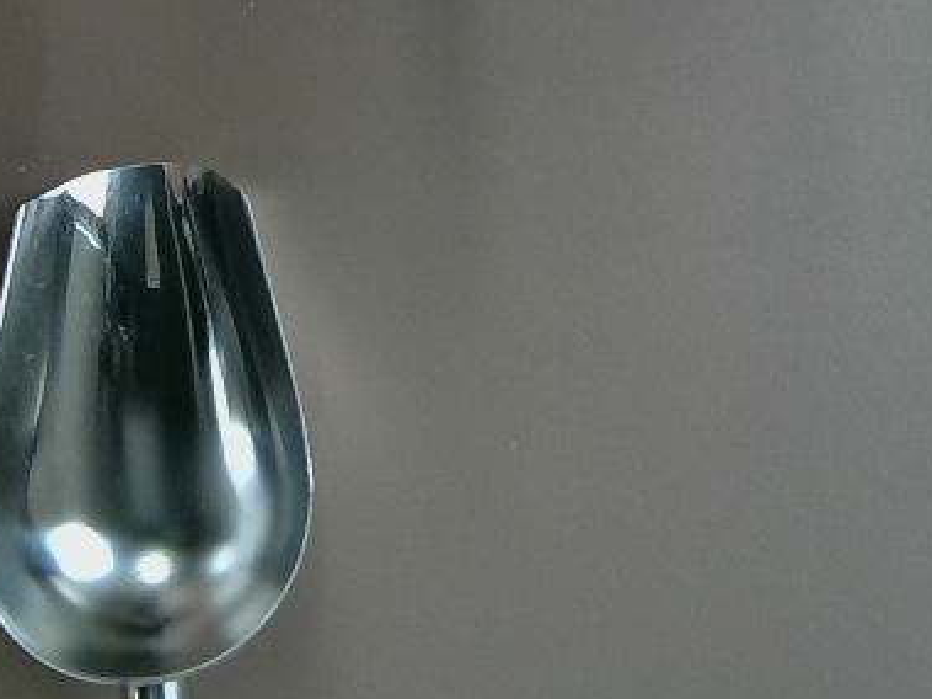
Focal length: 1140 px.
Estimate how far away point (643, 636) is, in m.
0.349
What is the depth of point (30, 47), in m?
0.357
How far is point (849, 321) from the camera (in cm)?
35.0
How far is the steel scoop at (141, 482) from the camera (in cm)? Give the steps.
Real size ≈ 14.7 cm
Opposite edges: (113, 681), (186, 167)
Size in pixels = √((186 − 113)² + (681 − 167)²) = 519 px
Distance from the camera = focal length × real size ÷ size in pixels = 1140 × 14.7 ÷ 519 = 32.3 cm
